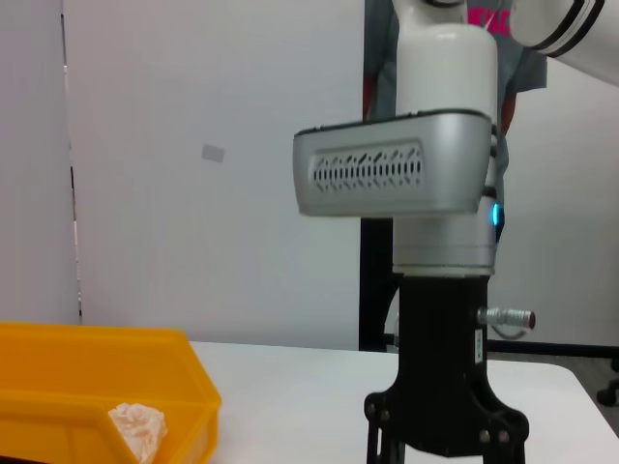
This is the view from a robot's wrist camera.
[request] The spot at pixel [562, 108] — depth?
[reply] 239 cm
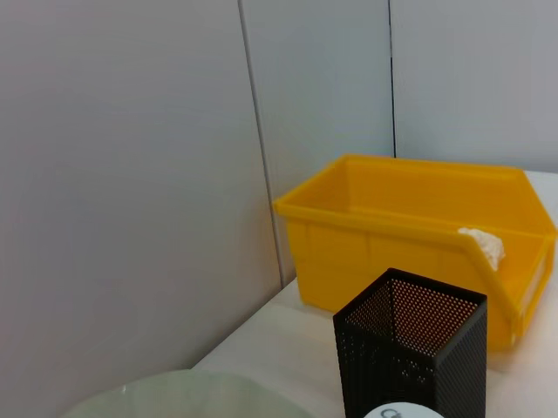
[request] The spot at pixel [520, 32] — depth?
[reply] 73 cm
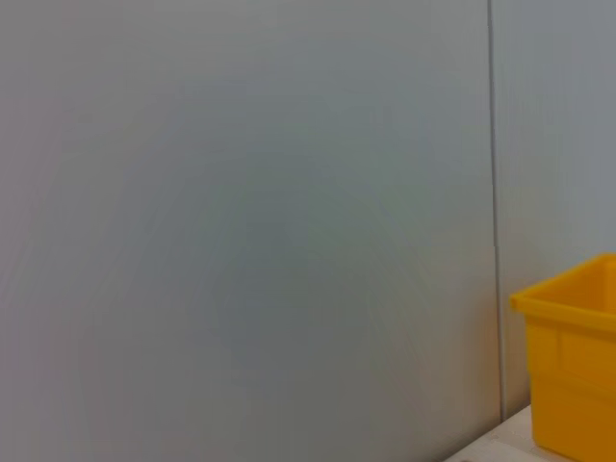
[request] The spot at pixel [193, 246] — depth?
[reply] 29 cm
